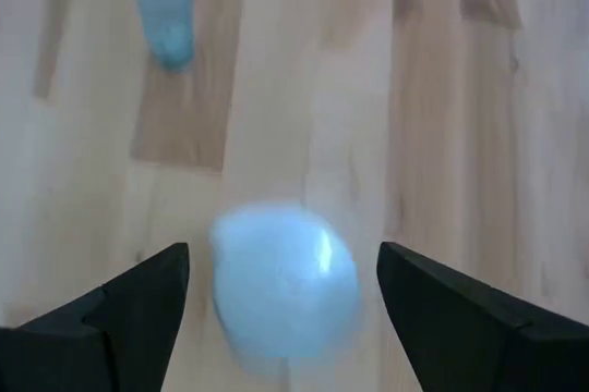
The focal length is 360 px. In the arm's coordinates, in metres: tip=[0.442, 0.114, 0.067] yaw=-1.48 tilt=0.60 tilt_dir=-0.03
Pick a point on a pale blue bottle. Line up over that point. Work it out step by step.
Pale blue bottle: at (176, 52)
Where the gripper would land: (285, 261)
Gap right in the picture ≈ -0.045 m
Gap up in the picture ≈ 0.109 m
Picture right, in the arm's axes = (cos(yaw), sin(yaw)) = (cos(-1.48), sin(-1.48)) = (0.091, -0.996)
Picture up, in the arm's axes = (-sin(yaw), cos(yaw)) = (0.996, 0.091)
Move = gap right × picture right + gap up × picture up = -0.045 × (0.091, -0.996) + 0.109 × (0.996, 0.091) = (0.104, 0.055) m
Target = tip + move = (0.442, 0.114) + (0.104, 0.055) = (0.546, 0.169) m
Length of the move = √(0.104² + 0.055²) = 0.118 m
Already lined up (within 0.02 m)? 0.118 ≥ 0.02, so no
